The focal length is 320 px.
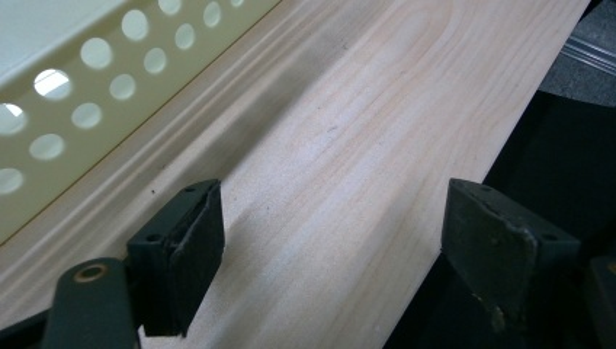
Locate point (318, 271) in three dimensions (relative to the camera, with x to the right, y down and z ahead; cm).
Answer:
(0.4, 3.3, 10.7)

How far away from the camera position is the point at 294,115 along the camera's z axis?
132mm

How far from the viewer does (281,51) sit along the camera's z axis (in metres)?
0.146

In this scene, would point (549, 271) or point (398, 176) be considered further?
point (398, 176)

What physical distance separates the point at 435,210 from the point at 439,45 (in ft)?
0.269

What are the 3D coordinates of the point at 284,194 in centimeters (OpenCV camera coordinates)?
(-0.9, 0.7, 11.8)

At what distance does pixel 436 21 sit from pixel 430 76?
3.5 cm

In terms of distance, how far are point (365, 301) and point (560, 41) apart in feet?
0.505

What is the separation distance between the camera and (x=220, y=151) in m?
0.125

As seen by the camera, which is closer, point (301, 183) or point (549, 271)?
point (549, 271)

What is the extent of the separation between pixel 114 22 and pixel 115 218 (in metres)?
0.066

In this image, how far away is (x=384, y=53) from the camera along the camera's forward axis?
0.480 feet

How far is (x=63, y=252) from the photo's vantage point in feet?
0.358

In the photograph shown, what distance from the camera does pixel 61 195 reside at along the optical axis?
0.383ft

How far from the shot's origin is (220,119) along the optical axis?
5.16 inches

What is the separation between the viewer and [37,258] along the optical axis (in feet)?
0.355

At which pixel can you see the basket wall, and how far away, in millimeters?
[87,95], 100 millimeters

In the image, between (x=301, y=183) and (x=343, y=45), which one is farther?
(x=343, y=45)
